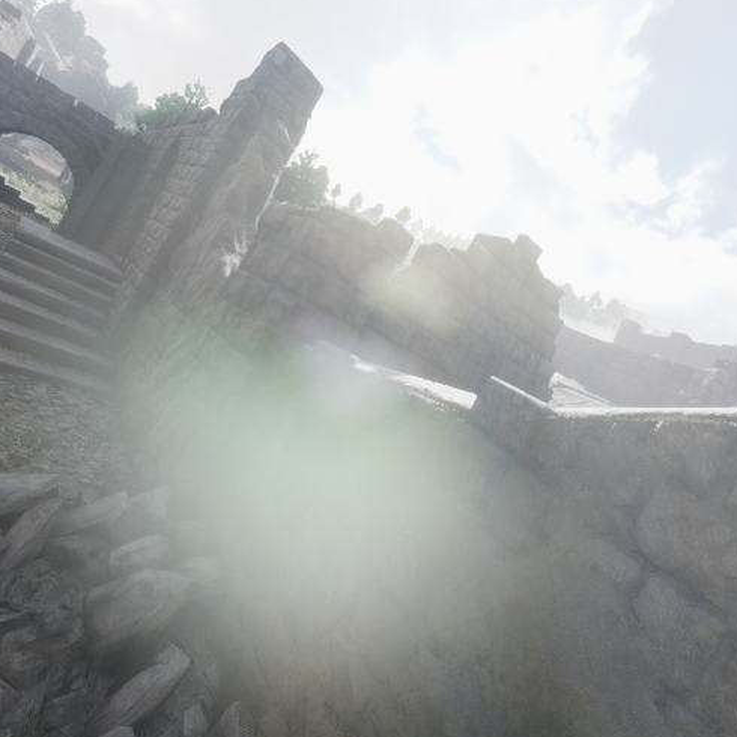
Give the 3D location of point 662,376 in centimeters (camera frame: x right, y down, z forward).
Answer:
(1303, 29, 2094)

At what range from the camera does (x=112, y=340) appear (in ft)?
32.7

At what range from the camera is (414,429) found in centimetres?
395

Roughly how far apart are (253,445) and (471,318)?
171 inches

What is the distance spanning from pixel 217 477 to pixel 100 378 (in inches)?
210

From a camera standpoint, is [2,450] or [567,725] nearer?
[567,725]

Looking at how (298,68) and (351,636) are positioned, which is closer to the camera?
(351,636)

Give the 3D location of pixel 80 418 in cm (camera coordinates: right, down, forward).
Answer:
(-447, 74, 776)

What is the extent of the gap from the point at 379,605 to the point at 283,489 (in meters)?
1.60

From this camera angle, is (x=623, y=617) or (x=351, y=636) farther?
(x=351, y=636)

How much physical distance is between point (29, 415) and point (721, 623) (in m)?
8.21

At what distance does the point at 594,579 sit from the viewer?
2666 mm

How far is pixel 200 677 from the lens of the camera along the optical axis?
430 cm

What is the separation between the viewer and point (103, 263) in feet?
40.9

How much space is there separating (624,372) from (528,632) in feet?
73.3

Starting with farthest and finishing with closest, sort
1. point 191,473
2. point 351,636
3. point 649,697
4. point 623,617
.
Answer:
point 191,473, point 351,636, point 623,617, point 649,697

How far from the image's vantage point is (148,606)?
163 inches

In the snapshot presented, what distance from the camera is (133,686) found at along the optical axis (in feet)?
12.5

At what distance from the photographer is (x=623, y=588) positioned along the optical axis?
2.57 metres

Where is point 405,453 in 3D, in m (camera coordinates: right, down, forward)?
(0.30, 0.65, 3.85)

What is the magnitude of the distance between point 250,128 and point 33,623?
29.1 ft

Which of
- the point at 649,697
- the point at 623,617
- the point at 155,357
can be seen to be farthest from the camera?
the point at 155,357

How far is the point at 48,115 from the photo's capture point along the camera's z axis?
47.2 feet
